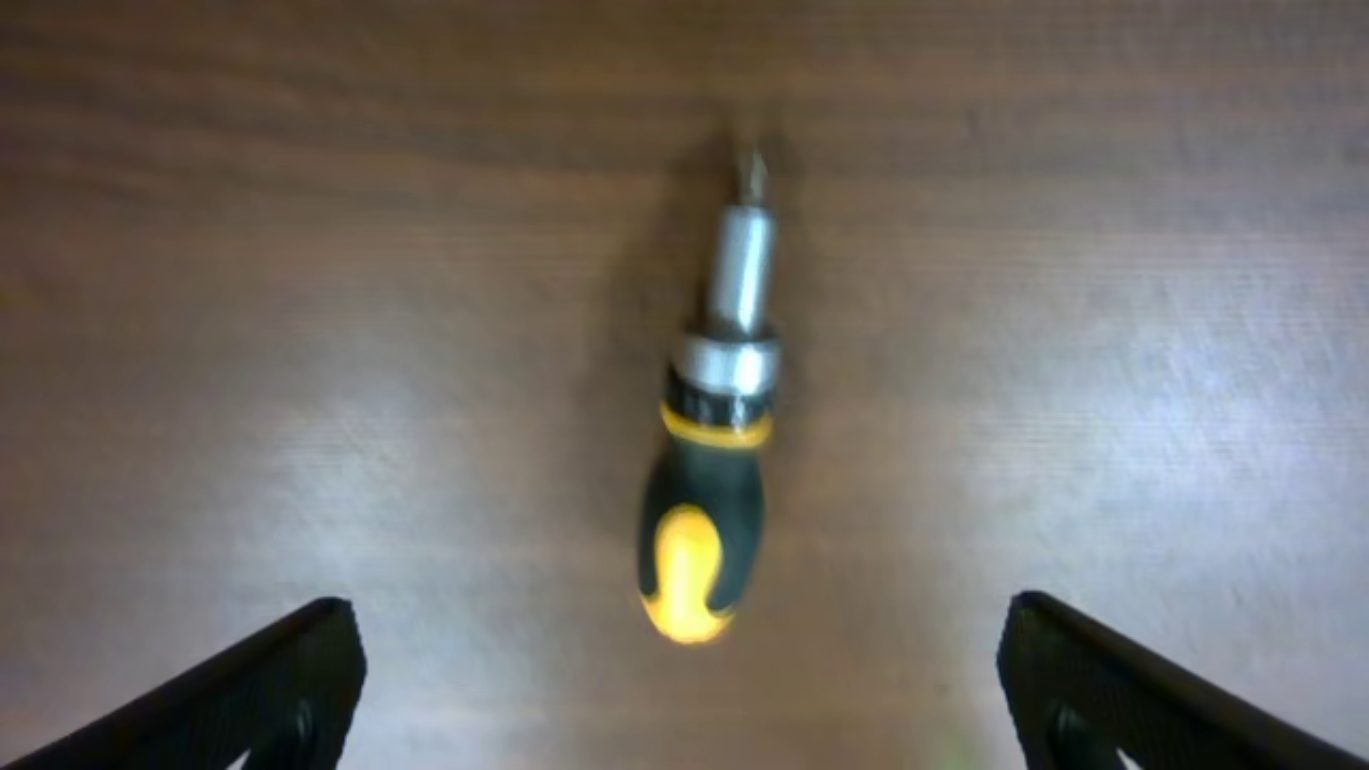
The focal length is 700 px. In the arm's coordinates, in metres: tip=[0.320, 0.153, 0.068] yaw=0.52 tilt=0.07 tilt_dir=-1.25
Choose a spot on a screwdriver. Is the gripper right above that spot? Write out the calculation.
Screwdriver: at (706, 495)
Where the gripper would land: (686, 409)
Offset right in the picture ≈ 0.005 m
Offset up in the picture ≈ -0.020 m
Picture right, in the arm's axes = (cos(yaw), sin(yaw)) = (cos(0.52), sin(0.52)) = (0.868, 0.497)
Picture up, in the arm's axes = (-sin(yaw), cos(yaw)) = (-0.497, 0.868)
Move = offset right · picture right + offset up · picture up = 0.005 · (0.868, 0.497) + (-0.020) · (-0.497, 0.868) = (0.014, -0.015) m
Goal = tip + move = (0.320, 0.153) + (0.014, -0.015) = (0.334, 0.138) m
Distance to move = √(0.014² + (-0.015)²) = 0.021 m
Lined up (within 0.02 m)? 0.021 ≥ 0.02, so no
